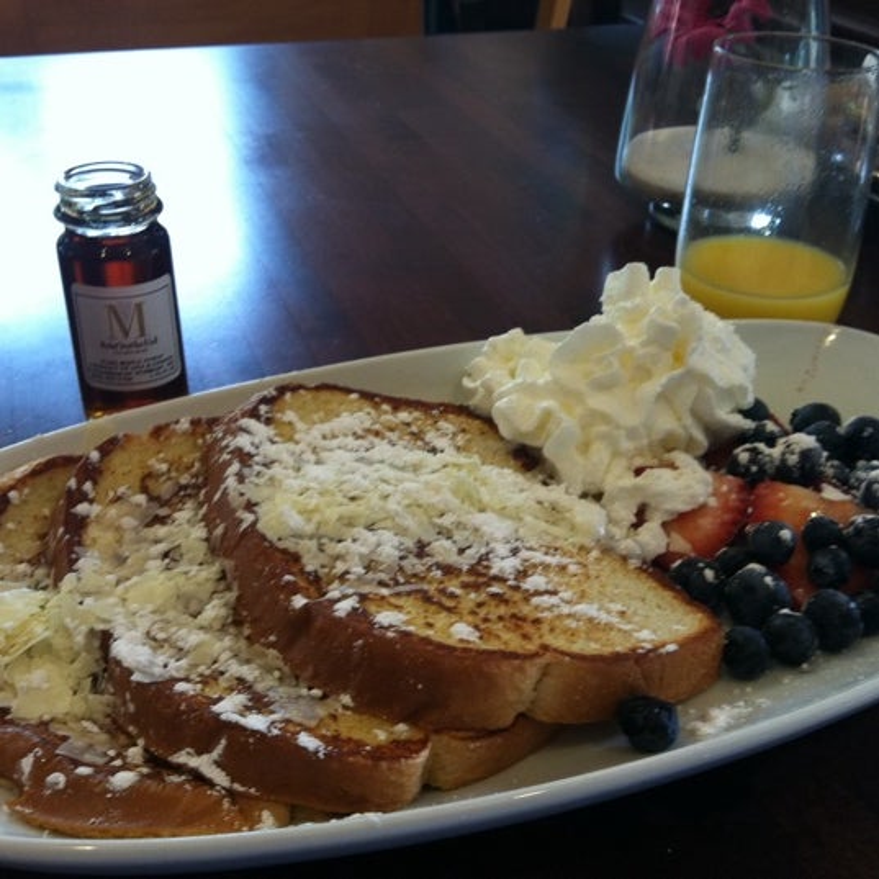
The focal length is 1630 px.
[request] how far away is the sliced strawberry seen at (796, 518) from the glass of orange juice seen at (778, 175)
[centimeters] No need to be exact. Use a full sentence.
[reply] Measured point to point, the glass of orange juice seen at (778, 175) and the sliced strawberry seen at (796, 518) are 14cm apart.
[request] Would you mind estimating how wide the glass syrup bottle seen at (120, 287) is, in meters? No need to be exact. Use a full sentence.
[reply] The width of the glass syrup bottle seen at (120, 287) is 0.03m.
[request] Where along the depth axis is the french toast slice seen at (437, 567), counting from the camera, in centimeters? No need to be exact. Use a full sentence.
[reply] The french toast slice seen at (437, 567) is at a depth of 39cm.
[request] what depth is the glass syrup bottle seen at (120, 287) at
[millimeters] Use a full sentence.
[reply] The glass syrup bottle seen at (120, 287) appears at a camera distance of 440mm.
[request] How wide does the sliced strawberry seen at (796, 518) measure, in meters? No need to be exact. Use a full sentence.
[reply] A gripper closing on the sliced strawberry seen at (796, 518) needs an opening of about 0.03m.
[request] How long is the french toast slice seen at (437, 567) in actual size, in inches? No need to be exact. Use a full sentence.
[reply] The physical length of the french toast slice seen at (437, 567) comes to roughly 5in.
